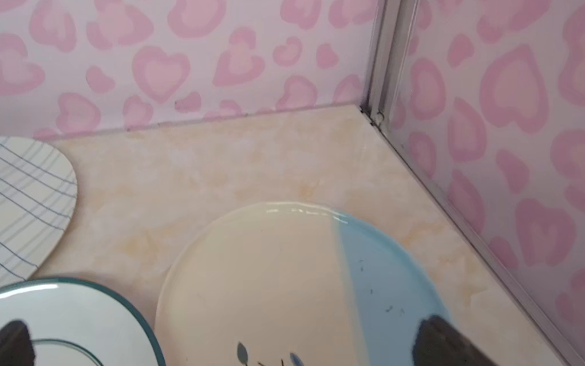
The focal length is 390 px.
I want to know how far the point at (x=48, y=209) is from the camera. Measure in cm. 34.4 centimetres.
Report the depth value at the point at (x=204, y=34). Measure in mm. 445 millimetres.
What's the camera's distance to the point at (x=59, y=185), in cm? 36.6 centimetres.
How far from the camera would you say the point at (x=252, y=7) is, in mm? 444 millimetres.
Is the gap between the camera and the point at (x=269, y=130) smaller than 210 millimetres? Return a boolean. False
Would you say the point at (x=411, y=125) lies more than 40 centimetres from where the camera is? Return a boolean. True
